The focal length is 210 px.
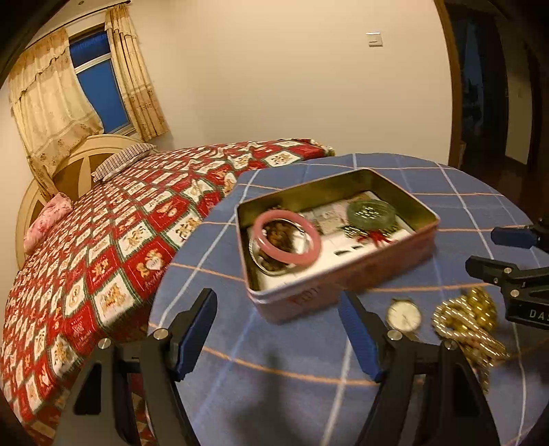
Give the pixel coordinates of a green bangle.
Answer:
[372,213]

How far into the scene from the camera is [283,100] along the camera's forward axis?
135.1 centimetres

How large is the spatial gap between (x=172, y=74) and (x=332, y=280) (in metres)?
2.597

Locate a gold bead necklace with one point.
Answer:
[463,322]

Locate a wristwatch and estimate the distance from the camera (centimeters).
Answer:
[404,315], 14.0 centimeters

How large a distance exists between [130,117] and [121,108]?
189 millimetres

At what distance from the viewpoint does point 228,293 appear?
0.211 m

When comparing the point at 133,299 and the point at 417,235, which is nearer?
the point at 417,235

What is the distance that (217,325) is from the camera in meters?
0.182

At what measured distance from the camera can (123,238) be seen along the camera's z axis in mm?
351

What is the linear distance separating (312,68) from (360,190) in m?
1.288

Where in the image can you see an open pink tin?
[343,284]

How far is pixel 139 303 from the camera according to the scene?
262 millimetres

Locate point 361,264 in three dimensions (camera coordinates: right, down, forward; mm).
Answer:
(68, 23, 159)

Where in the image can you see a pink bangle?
(288, 241)

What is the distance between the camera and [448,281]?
0.157 m

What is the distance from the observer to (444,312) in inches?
4.98

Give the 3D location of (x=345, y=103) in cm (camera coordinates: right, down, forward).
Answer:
(44.5, -85.6, 111.5)

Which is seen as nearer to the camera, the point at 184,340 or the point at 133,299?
the point at 184,340

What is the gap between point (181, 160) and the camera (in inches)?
31.55

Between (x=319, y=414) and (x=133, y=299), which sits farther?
(x=133, y=299)

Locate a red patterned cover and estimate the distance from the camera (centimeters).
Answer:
(120,233), 37.4 centimeters

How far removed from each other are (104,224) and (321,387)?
703mm
